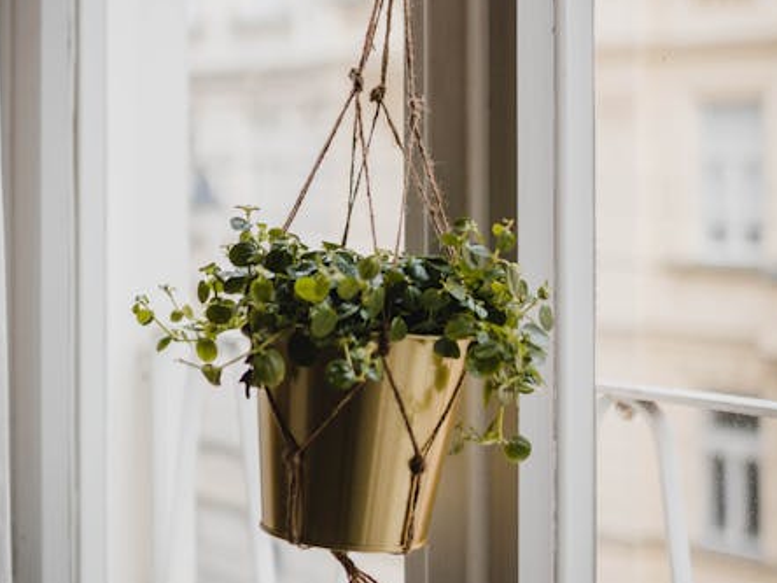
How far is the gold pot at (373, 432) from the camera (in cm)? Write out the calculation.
Endpoints: (404, 338), (404, 555)
Actual size ≈ 14.9 cm
Size in pixels = 555 - 338 = 217 px
Focal length ≈ 960 px
Distance from the camera = focal length × actual size / size in pixels = 960 × 14.9 / 217 = 65.9 cm
